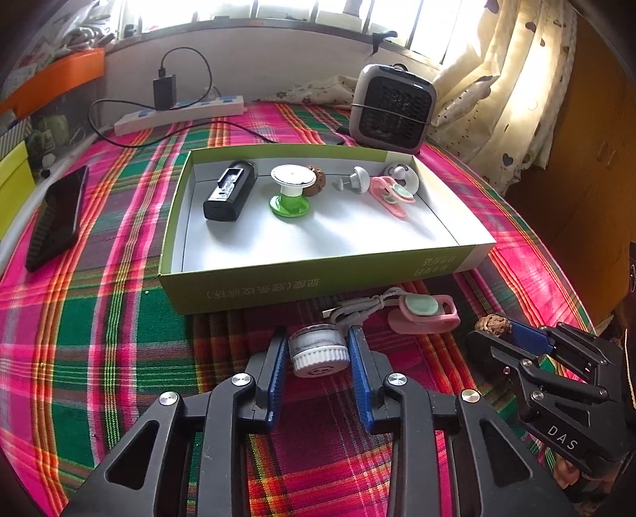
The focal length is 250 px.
Which way the green-edged box at (272, 268) moves to reach the small heater, left or right in the image: right.
the depth move for the small heater to reach the green-edged box at (272, 268), relative to the camera, is closer
the small jar is the destination; in depth from the camera, the small heater goes closer
Looking at the image, the small heater is positioned relative to the small jar in this vertical direction: up.
the on-screen vertical direction for getting the small heater to the green-edged box at (272, 268) is down
